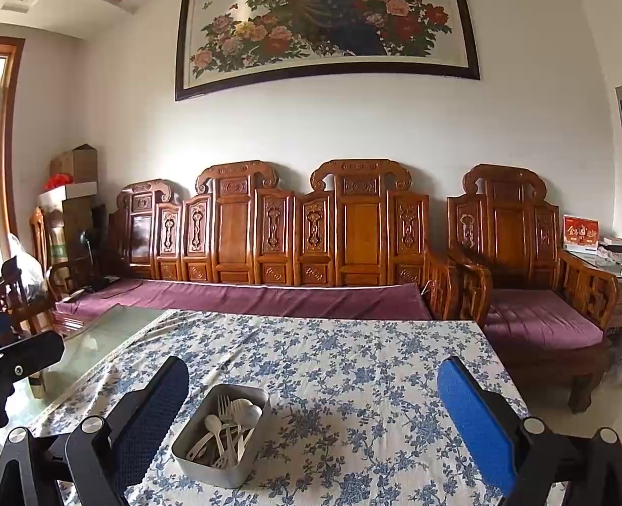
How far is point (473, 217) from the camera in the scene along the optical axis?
4.712 feet

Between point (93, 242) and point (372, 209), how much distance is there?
5.748ft

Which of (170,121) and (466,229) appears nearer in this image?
(466,229)

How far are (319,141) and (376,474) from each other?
154.2cm

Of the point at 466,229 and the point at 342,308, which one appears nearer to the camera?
the point at 342,308

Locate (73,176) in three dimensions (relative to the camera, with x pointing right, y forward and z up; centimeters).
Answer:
(-171.3, 168.8, 58.8)

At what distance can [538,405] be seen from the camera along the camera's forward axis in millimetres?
869

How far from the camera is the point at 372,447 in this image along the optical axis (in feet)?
1.458

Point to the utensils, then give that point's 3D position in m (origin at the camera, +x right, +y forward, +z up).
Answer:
[230,425], at (-0.149, 0.486, -0.313)

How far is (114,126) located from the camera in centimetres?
181.7

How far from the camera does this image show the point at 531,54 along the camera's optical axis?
1191 mm

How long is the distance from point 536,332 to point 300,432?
94.1 cm

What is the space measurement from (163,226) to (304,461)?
174.9 cm

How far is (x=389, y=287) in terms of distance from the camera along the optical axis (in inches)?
57.99

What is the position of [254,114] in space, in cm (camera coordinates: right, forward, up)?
(-32.6, 162.9, 79.9)

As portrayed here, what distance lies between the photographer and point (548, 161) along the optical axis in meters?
1.318

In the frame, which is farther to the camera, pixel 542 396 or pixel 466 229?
pixel 466 229

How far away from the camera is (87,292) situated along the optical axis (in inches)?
60.66
